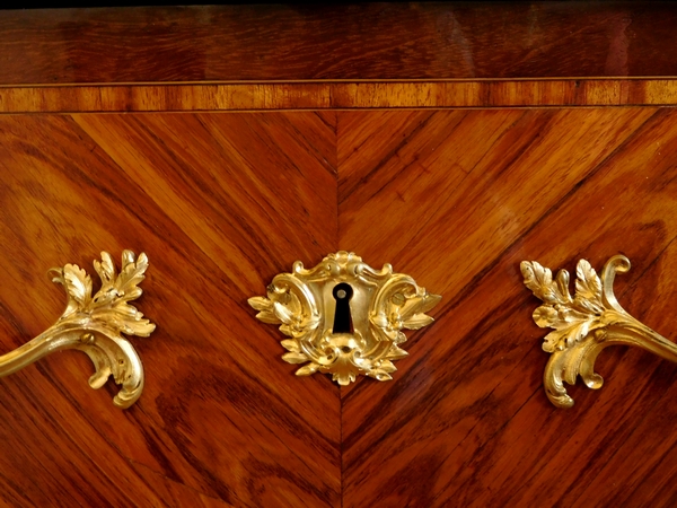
how far apart the black keyhole slot at (342, 308) and the scrolled gilt leaf at (588, 288)
(in millimetres) Format: JSON
Answer: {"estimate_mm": 108}
how far apart the brass leaf ornament at (345, 316) and the point at (660, 402)
(in millimetres) Format: JSON
Answer: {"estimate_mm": 145}
how far apart the point at (515, 289) and the point at (315, 146)
(in millimetres) Format: JSON
Answer: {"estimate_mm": 108}
please estimate depth for the black keyhole slot
(in millimetres) Format: JSON
Answer: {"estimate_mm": 487}
What is the depth value of the scrolled gilt leaf at (588, 288) in millimetres? Format: JSON
Answer: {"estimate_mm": 477}
At what distance from the camera does the brass leaf ornament at (345, 316) appear in millimetres? Format: JSON
Answer: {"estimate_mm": 489}
Quick one: depth of the point at (515, 289) in millimetres? Format: JSON
Answer: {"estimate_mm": 481}
